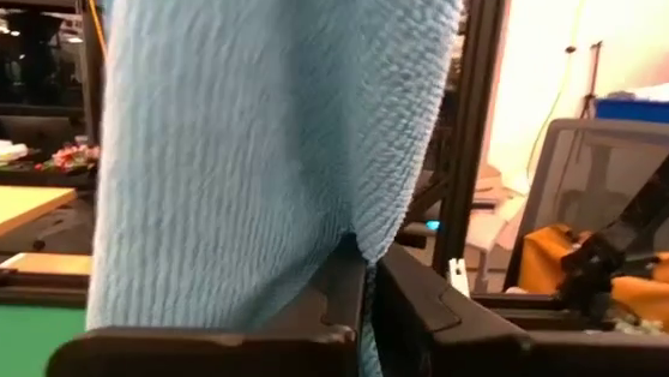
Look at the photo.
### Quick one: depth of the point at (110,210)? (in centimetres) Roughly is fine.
about 7 centimetres

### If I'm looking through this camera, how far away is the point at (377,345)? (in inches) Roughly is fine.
about 4 inches

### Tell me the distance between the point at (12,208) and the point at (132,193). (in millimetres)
about 1134 millimetres

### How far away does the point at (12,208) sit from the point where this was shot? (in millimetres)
about 917 millimetres

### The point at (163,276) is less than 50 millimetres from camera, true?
no

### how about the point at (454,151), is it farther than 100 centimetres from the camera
no

